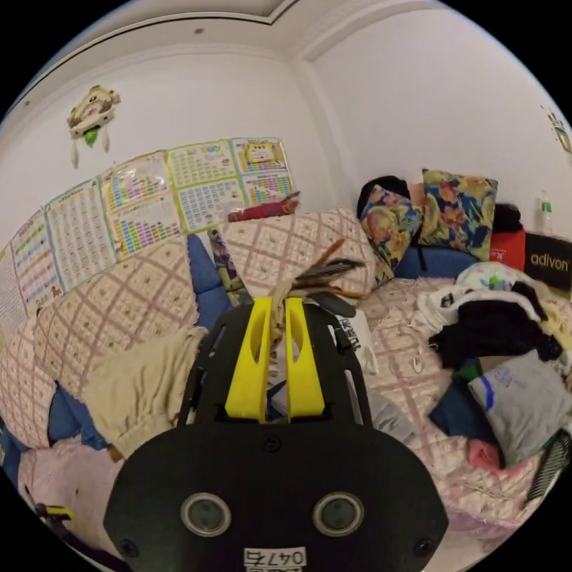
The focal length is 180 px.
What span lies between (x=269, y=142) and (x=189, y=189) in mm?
749

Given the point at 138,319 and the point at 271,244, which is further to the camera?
the point at 271,244

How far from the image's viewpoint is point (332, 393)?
0.062m

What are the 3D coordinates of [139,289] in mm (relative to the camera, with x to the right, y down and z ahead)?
(-645, 6, 666)

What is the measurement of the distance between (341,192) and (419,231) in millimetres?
790

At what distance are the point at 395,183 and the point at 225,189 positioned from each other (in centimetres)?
131.3

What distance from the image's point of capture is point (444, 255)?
106.7 centimetres

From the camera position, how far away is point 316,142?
145.8 cm

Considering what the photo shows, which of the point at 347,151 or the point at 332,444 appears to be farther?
the point at 347,151

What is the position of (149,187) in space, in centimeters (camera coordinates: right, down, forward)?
(-83.6, -62.6, 88.2)

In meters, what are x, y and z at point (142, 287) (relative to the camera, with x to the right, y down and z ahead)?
(-0.631, -0.002, 0.675)

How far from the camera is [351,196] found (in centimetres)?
154.8

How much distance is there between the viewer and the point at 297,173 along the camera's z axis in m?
1.406

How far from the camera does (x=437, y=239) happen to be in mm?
1073

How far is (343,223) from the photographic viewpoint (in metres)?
1.188

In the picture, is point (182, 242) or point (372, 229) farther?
point (372, 229)

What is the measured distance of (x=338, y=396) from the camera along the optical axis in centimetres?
6.0

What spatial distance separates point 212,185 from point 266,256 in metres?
0.684

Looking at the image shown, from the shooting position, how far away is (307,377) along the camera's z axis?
68mm

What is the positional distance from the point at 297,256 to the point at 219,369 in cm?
91.7

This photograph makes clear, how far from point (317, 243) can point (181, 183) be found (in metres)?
0.948

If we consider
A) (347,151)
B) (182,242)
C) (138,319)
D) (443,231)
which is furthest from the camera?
(347,151)

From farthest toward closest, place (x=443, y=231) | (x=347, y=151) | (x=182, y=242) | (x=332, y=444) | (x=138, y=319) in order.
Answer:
1. (x=347, y=151)
2. (x=443, y=231)
3. (x=182, y=242)
4. (x=138, y=319)
5. (x=332, y=444)
